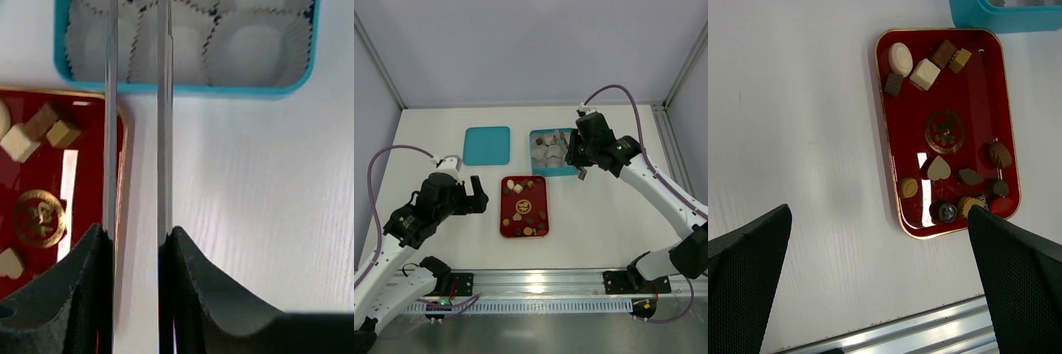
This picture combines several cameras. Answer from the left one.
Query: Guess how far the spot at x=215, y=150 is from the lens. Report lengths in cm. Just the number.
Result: 34.5
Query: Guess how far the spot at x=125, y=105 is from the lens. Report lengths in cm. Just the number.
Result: 35.3
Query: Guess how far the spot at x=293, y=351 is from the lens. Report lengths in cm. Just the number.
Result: 3.3
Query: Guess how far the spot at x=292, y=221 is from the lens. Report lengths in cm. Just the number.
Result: 34.1
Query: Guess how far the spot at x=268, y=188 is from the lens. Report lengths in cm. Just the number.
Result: 34.2
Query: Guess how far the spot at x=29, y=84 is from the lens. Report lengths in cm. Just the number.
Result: 36.6
